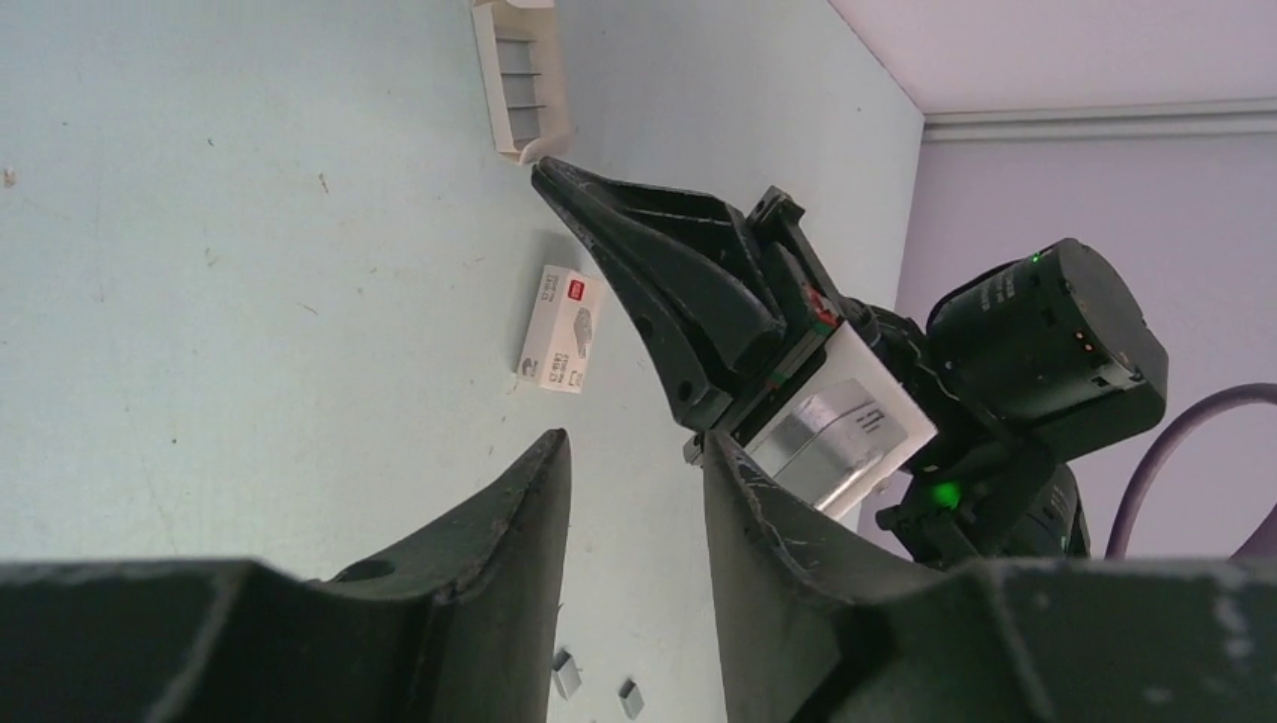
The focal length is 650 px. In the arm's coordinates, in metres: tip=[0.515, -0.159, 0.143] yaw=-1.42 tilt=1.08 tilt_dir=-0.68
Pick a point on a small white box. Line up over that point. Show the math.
Small white box: at (569, 292)
Spot straight below the gripper: (332, 363)
Offset right in the image ≈ 0.101 m
Offset up in the image ≈ 0.015 m
Image right, in the arm's axes = (cos(yaw), sin(yaw)) = (cos(-1.42), sin(-1.42)) = (0.150, -0.989)
Image up, in the arm's axes = (-sin(yaw), cos(yaw)) = (0.989, 0.150)
Move = offset right × image right + offset up × image up = 0.101 × (0.150, -0.989) + 0.015 × (0.989, 0.150) = (0.030, -0.098) m
Goal = tip + move = (0.515, -0.159) + (0.030, -0.098) = (0.545, -0.257) m
Distance to move = √(0.030² + (-0.098)²) = 0.102 m
Lined up before moving (within 0.02 m)? 0.102 ≥ 0.02, so no
